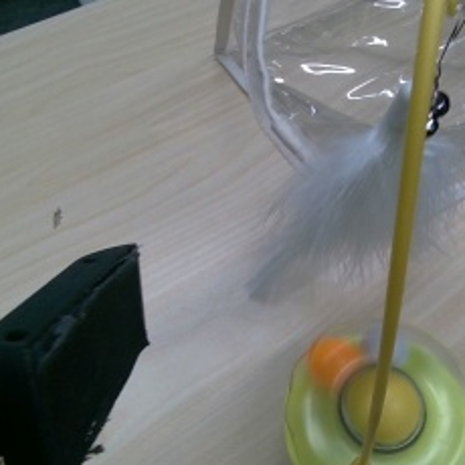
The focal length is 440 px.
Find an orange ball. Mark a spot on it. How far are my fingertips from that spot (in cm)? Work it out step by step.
Where the fingertips would meet: pixel (330, 271), depth ≈ 11.4 cm
Orange ball: pixel (336, 356), depth ≈ 20.4 cm
Ahead = object depth − fingertip depth = 20.4 − 11.4 = 9.0 cm
Right of the fingertips ≈ 1.1 cm
Down from the fingertips ≈ 4.6 cm
Total distance = √(ahead² + right² + down²) = √(9.0² + 1.1² + 4.6²) = 10.2 cm
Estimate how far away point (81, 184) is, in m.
0.32
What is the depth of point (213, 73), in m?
0.37
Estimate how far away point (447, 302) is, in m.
0.27
